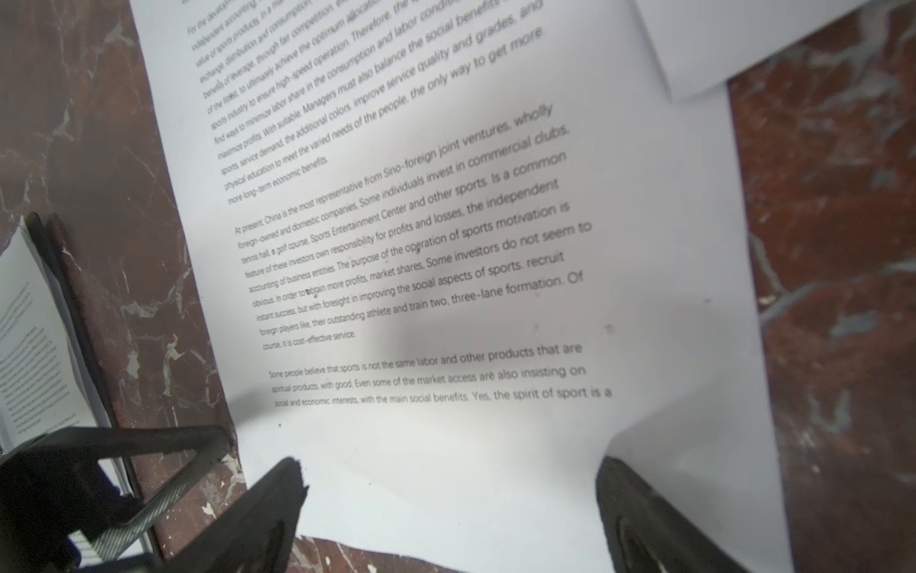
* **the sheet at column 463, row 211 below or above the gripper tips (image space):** above
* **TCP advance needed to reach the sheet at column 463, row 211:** 1.6 in
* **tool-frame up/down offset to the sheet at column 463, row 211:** 2.4 in up
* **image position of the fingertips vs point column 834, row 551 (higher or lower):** higher
